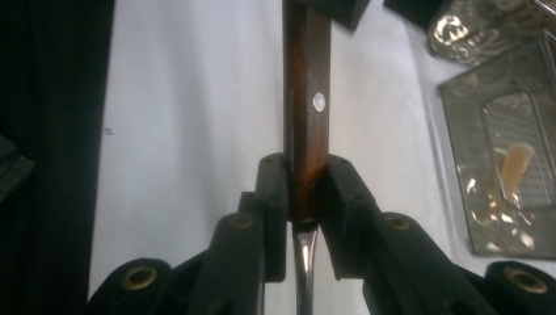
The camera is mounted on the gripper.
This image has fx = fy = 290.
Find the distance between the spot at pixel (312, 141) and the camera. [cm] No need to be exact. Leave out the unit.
8
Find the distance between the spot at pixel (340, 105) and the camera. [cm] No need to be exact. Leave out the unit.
19
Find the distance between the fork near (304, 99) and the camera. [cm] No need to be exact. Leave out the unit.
8
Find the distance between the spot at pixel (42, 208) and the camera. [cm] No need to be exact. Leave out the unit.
15
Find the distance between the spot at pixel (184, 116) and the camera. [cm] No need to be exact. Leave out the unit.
13
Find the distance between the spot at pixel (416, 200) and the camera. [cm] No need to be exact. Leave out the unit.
20
